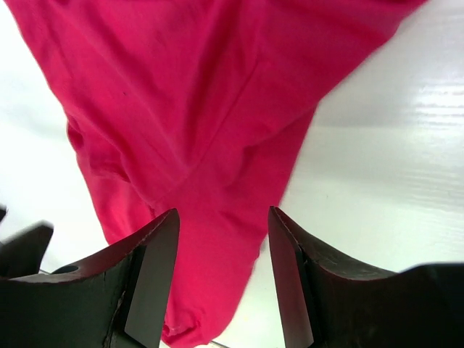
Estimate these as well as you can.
L/R of the crimson cloth @ (189, 98) w.r.t. gripper: left
forward gap from the fingertips along the tool axis to the crimson cloth @ (189, 98): 7.7 cm
